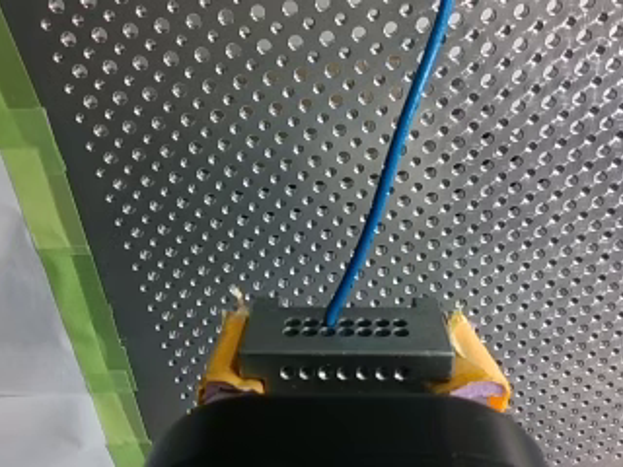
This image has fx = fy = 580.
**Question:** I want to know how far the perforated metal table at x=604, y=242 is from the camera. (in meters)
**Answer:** 0.441m.

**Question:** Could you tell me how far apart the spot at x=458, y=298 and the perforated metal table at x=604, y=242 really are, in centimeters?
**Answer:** 11.8cm.

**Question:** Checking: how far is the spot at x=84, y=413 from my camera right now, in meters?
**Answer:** 0.550m.

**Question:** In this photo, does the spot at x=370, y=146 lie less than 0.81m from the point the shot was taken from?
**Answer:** Yes.

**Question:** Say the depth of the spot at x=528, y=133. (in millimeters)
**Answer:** 399mm.

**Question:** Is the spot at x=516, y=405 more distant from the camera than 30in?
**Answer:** No.

